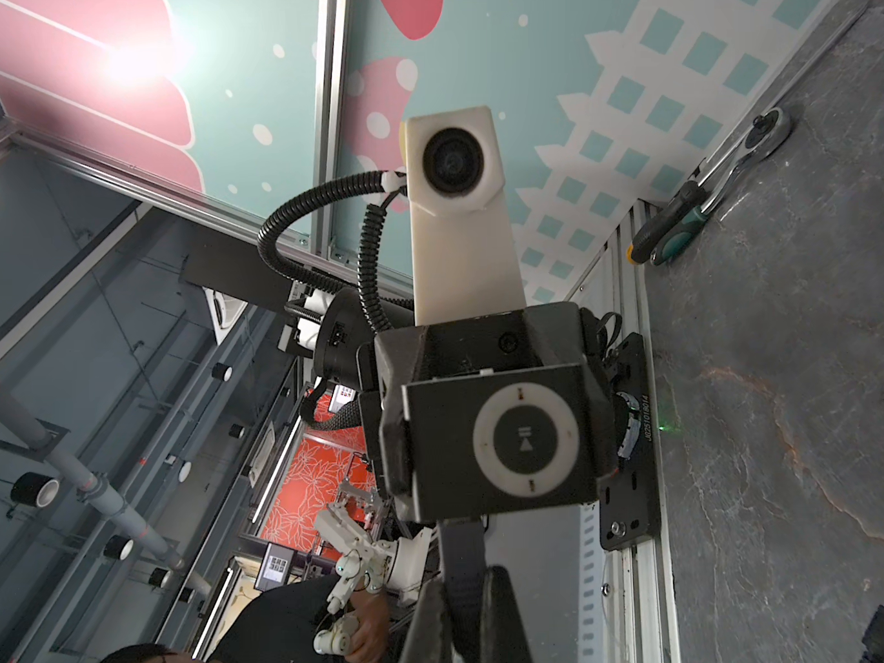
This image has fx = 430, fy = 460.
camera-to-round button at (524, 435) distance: 9.0 centimeters
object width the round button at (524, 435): 1.3 centimeters
